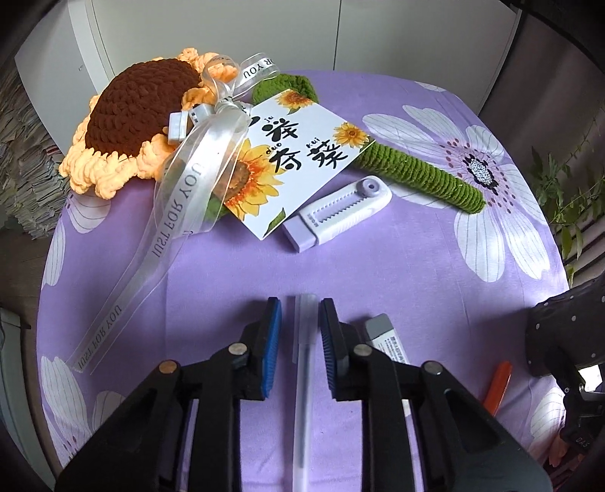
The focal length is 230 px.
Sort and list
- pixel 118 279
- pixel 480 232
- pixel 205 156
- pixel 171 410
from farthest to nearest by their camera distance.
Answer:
pixel 480 232 > pixel 118 279 > pixel 205 156 > pixel 171 410

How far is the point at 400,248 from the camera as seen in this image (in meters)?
0.146

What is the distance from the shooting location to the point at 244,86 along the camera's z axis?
0.162 meters

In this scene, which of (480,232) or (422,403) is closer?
(422,403)

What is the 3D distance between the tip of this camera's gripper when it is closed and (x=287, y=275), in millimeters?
21

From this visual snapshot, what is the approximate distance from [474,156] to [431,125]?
0.205ft

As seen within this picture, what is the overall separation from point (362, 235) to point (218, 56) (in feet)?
0.579

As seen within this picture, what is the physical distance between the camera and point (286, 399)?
10.4cm

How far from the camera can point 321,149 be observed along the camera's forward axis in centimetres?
14.4

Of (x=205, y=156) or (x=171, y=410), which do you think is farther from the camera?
(x=205, y=156)

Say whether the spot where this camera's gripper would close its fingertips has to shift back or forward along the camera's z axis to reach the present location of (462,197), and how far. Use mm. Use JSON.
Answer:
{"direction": "forward", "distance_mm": 20}

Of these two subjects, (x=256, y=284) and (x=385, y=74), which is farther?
(x=385, y=74)

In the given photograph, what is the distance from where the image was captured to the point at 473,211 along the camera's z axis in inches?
6.09

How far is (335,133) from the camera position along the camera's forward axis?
0.149 m

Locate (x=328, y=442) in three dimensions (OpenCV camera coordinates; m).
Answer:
(0.014, 0.106, 0.093)

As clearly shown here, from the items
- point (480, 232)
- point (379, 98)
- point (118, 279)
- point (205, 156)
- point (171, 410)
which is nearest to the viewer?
point (171, 410)

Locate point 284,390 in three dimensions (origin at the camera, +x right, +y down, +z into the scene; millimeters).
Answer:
(-10, 76, 107)

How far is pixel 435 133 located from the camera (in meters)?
0.209

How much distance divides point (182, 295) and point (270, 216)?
73mm

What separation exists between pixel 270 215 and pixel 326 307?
58mm

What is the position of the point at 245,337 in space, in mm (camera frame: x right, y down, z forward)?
(-24, 38, 91)

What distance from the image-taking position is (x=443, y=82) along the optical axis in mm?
442

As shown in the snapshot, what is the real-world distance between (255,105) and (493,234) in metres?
0.232

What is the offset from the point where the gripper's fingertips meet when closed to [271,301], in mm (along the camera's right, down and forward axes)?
(-16, -7, -16)

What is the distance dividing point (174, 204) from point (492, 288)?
225 mm

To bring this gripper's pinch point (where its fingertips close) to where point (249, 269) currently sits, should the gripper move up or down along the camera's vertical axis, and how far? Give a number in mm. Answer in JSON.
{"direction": "up", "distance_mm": 22}

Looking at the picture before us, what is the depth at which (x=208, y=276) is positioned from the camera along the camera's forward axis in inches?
5.24
